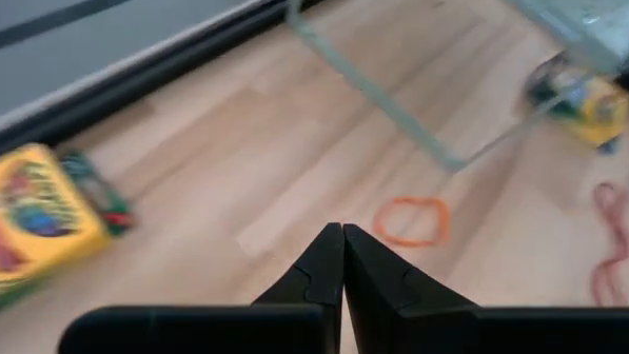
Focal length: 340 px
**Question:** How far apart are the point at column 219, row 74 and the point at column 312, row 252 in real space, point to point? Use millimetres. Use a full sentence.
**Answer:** Measured in 3D, the distance from the point at column 219, row 74 to the point at column 312, row 252 is 262 millimetres.

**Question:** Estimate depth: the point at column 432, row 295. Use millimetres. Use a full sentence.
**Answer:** The point at column 432, row 295 lies at roughly 62 millimetres from the camera.

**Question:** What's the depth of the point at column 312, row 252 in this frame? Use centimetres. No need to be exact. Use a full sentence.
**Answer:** The camera is separated from the point at column 312, row 252 by 8 centimetres.

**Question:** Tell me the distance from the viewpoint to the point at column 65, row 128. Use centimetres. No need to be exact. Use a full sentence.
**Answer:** In camera coordinates, the point at column 65, row 128 has a depth of 24 centimetres.

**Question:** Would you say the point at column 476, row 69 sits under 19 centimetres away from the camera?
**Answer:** Nope

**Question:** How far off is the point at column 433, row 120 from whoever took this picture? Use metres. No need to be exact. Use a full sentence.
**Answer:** The distance between the lens and the point at column 433, row 120 is 0.35 metres.

